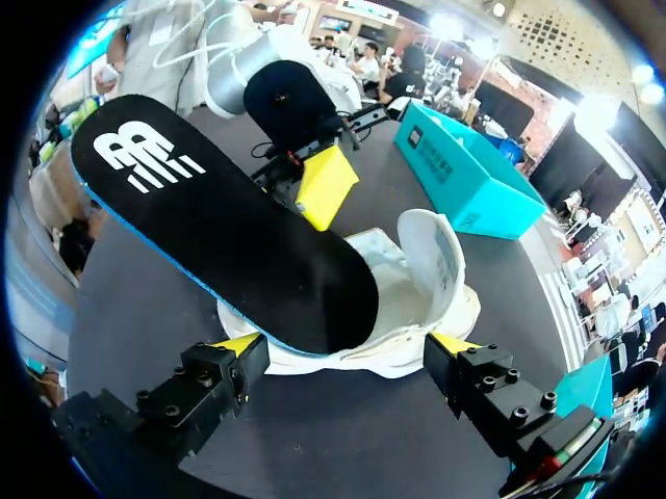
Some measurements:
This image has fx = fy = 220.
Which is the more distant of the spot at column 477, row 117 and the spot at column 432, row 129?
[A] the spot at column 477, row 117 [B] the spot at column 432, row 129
A

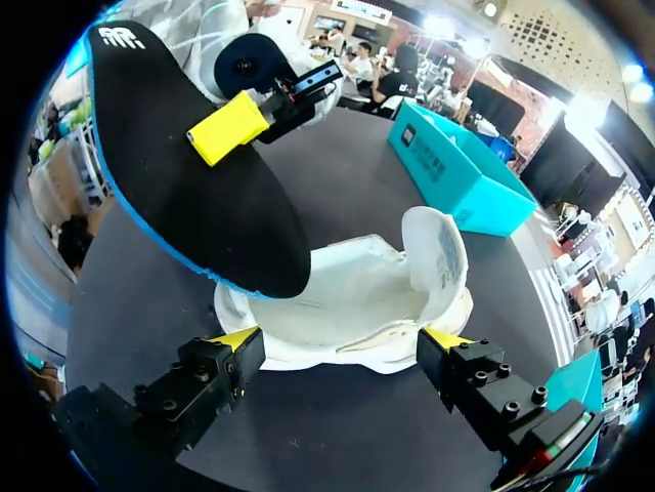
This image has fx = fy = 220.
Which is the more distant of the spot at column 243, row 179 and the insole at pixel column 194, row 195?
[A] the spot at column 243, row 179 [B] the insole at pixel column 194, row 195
A

